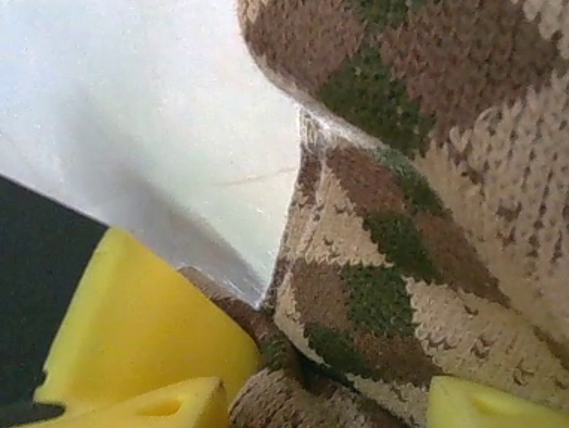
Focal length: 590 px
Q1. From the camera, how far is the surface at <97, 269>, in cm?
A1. 10.4 centimeters.

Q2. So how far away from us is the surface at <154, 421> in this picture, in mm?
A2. 77 millimeters.

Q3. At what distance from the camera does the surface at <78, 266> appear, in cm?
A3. 10.4 centimeters.

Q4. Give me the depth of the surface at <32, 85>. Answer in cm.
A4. 20.5 centimeters.

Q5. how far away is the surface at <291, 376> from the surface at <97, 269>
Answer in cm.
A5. 3.9 centimeters.

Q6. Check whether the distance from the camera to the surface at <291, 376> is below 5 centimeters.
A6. No.

